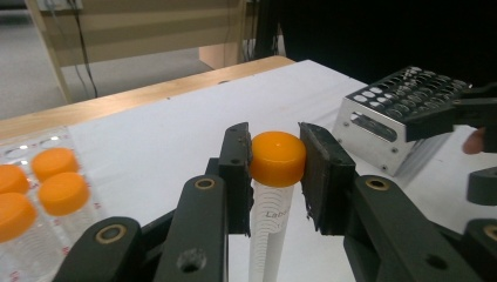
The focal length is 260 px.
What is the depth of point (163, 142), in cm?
35.2
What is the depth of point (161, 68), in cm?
215.8
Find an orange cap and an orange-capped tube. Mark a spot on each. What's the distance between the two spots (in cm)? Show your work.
Orange cap: at (18, 212), depth ~ 11.6 cm
Orange-capped tube: at (271, 199), depth ~ 9.9 cm
Difference in the image plane ~ 11.5 cm
Depth difference = 11.6 - 9.9 = 1.7 cm
Total distance = sqrt(difference in the image plane**2 + depth difference**2) = sqrt(11.5**2 + 1.7**2) = 11.6 cm
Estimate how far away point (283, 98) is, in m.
0.49
